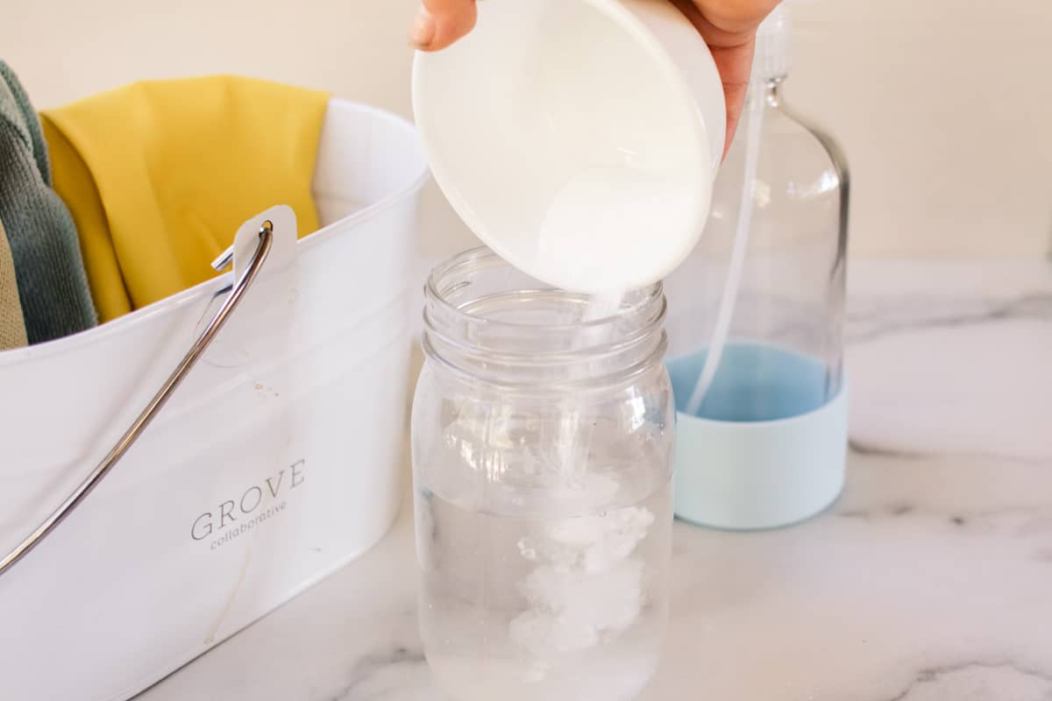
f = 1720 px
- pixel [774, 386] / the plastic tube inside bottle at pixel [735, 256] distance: 0.06 metres
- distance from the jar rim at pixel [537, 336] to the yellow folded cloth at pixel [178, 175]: 0.21 metres
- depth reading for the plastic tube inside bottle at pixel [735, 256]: 0.70 metres
